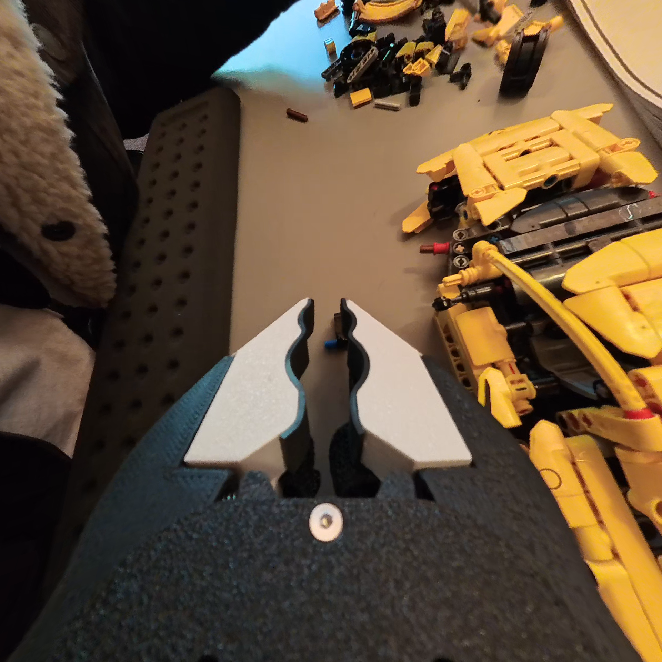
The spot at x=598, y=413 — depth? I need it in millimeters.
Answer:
roughly 84mm
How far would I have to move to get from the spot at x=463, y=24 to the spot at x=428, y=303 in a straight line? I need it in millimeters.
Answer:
roughly 253mm
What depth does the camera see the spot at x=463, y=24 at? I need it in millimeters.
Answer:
roughly 232mm
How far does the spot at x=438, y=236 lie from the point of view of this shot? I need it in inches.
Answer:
roughly 7.1in
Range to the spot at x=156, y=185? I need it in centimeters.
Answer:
roughly 24.0cm
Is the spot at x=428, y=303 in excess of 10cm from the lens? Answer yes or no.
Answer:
yes
